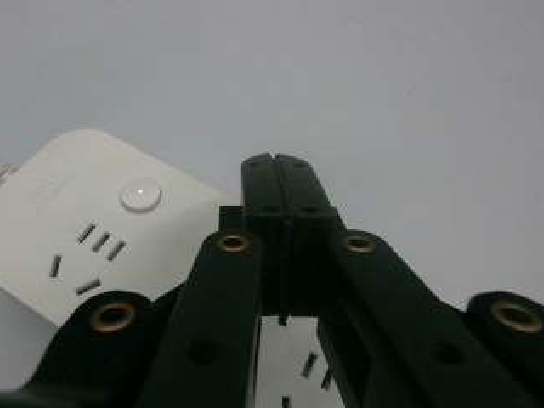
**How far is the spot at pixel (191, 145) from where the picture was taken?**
~0.189 m

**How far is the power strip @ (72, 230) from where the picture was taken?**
~0.121 m

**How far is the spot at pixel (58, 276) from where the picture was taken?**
~0.113 m

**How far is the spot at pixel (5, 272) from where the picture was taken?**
~0.111 m

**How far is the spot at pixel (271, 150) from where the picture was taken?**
~0.193 m

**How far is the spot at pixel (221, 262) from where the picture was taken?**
~0.070 m

